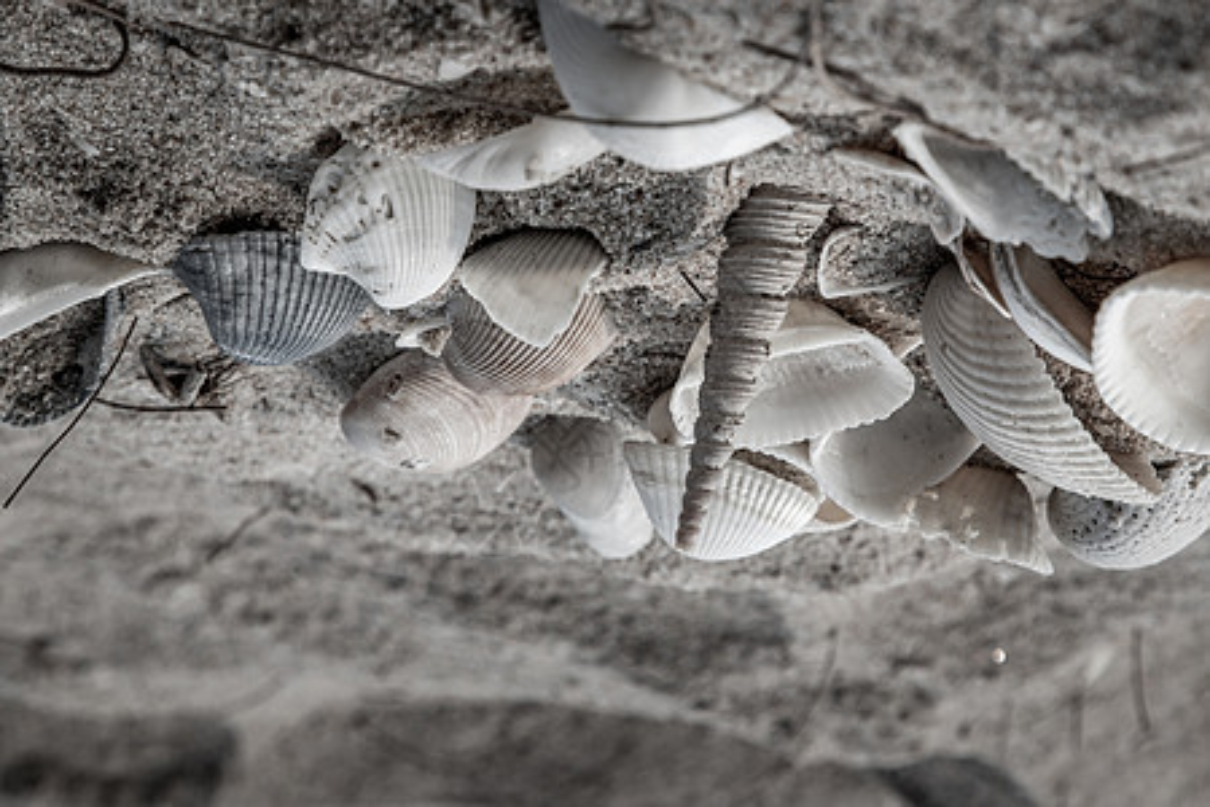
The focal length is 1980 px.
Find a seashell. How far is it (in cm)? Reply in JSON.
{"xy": [1017, 399], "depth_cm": 32.7}
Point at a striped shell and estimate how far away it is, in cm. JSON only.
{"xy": [267, 297], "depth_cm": 34.6}
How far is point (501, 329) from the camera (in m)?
0.35
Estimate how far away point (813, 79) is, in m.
0.28
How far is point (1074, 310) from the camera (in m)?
0.31
